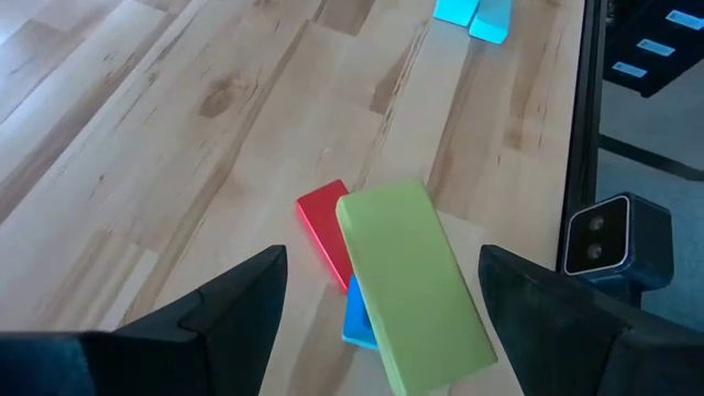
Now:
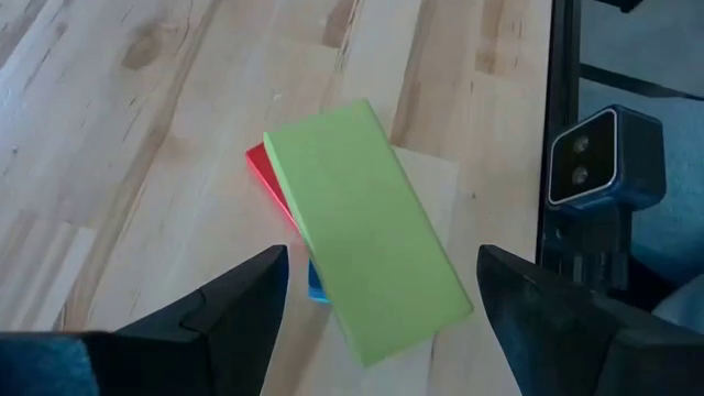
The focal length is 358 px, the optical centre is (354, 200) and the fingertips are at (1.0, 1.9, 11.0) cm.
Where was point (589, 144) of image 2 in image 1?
[603, 224]
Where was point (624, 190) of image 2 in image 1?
[634, 271]
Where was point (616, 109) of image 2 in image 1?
[629, 197]
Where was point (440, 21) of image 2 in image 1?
[474, 99]
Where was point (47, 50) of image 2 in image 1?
[139, 94]
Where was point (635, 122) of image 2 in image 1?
[646, 210]
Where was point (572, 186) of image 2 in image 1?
[587, 260]
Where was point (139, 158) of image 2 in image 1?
[203, 193]
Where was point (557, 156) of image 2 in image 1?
[574, 231]
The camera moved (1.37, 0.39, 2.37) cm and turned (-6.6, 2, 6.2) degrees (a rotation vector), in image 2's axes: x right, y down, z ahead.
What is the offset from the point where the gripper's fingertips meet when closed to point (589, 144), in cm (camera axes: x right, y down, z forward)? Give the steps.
In image 1: (603, 224)
Lens distortion: small
Without the rotation = (603, 224) rotated by (6.6, -2, -6.2) degrees = (585, 157)
Disparity in y = 157 - 144 = 13 px
Pixels from centre = 157 - 200 = -43 px
Depth = (focal length * move down - pixels from centre * move ahead) / disparity = (358 * 0.39 - (-43) * 2.37) / 13 = (139.62 - (-101.91)) / 13 = 241.53 / 13 = 18.6 cm
Right of the camera ~ 12.4 cm
Down from the camera ~ -3.0 cm
Offset = (right, down, depth) - fingertips = (12.4, -3.0, 18.6) - (1.0, 1.9, 11.0) = (11.4, -4.9, 7.6) cm
Between the fingers? no
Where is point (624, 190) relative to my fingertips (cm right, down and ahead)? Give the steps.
In image 1: (634, 271)
Lens distortion: small
Without the rotation = (634, 271) rotated by (6.6, -2, -6.2) degrees = (615, 199)
Disparity in x = 615 - 624 = -9 px, too small to triangulate
Estimated depth ~ 15.9 cm
Right of the camera ~ 12.2 cm
Down from the camera ~ -0.5 cm
Offset = (right, down, depth) - fingertips = (12.2, -0.5, 15.9) - (1.0, 1.9, 11.0) = (11.2, -2.4, 4.9) cm
Between the fingers? no
